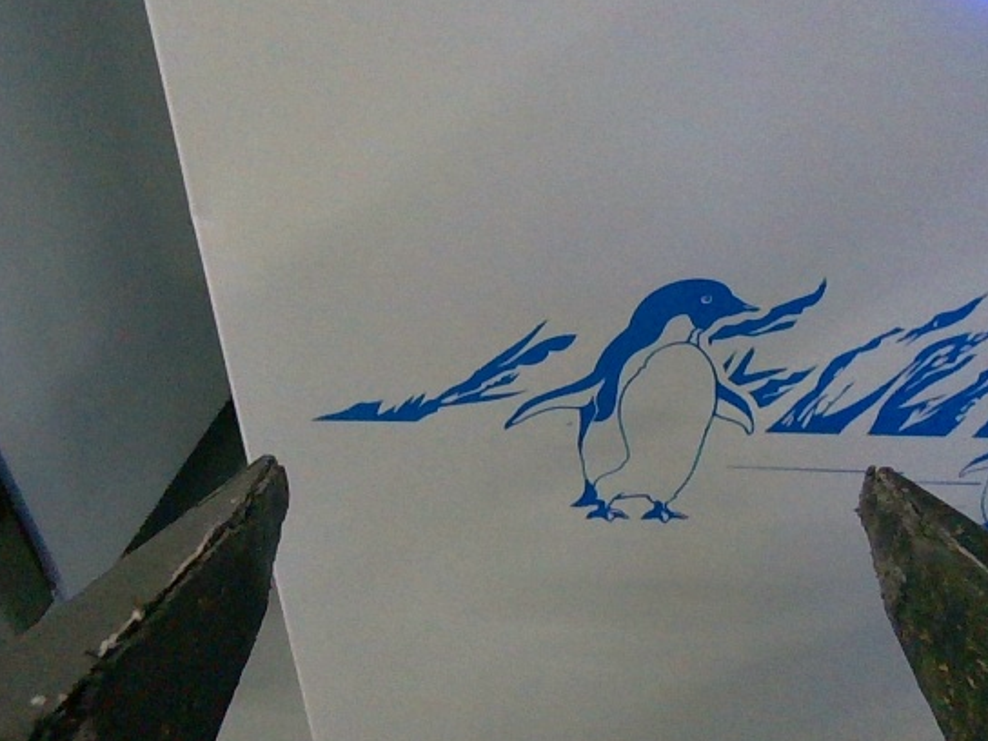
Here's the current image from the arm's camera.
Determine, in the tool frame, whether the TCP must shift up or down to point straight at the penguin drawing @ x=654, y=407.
down
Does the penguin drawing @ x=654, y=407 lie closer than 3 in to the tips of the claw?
no
